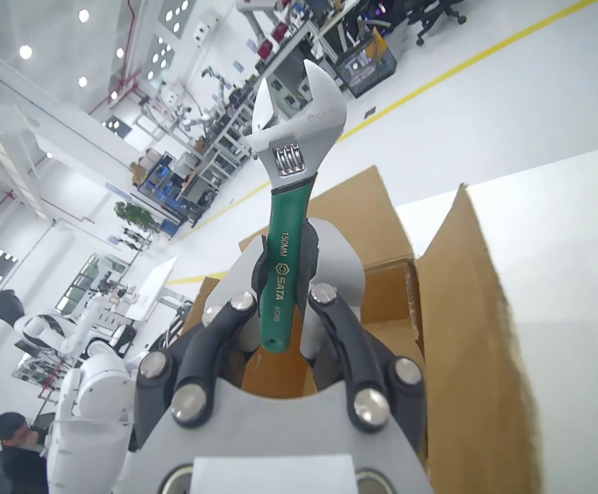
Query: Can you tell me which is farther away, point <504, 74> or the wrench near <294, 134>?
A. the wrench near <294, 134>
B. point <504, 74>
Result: B
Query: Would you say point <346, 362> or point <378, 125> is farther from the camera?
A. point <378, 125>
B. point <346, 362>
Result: A
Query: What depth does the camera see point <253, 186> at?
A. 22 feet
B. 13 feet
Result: B
